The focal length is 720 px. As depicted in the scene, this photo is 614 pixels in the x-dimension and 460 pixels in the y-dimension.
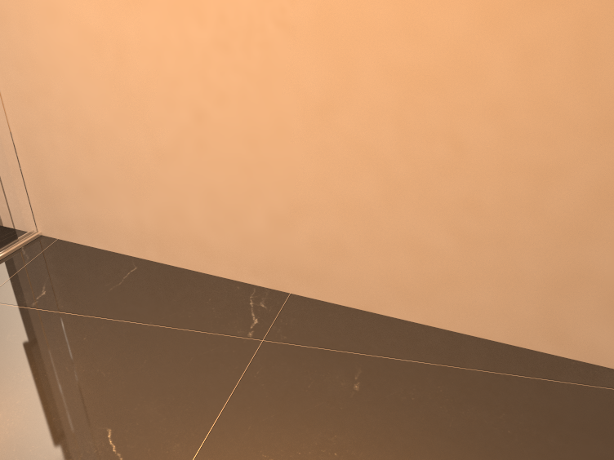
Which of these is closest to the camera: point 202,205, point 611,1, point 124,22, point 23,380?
point 611,1

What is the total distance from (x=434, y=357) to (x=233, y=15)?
141 cm

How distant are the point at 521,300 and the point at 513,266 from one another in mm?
133

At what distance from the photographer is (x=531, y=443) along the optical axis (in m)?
2.21

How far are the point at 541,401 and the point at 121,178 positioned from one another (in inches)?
77.1

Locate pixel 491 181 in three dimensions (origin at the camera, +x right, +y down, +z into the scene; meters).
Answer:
(0.60, -0.16, 2.39)

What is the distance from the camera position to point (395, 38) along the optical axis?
7.62ft

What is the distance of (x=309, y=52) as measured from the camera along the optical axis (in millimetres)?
2489

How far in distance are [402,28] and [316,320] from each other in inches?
45.8

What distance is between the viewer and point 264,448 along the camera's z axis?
88.5 inches

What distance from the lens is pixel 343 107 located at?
8.27 feet

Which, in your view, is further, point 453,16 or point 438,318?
point 438,318

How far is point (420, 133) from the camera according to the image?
2430 millimetres

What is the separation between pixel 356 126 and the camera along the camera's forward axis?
8.30 feet

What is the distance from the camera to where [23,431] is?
2.38m

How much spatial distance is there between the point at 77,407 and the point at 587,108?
1901mm

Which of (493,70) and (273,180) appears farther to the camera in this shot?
(273,180)

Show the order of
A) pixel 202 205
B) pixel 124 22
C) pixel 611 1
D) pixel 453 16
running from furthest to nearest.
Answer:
pixel 202 205 → pixel 124 22 → pixel 453 16 → pixel 611 1

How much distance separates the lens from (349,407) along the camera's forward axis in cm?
239

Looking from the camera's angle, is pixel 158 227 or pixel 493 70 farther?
pixel 158 227

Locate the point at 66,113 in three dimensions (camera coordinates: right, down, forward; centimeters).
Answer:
(-108, -52, 319)

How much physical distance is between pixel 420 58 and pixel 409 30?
3.6 inches

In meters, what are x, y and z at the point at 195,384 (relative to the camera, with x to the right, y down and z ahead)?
(-0.39, 0.55, 2.54)
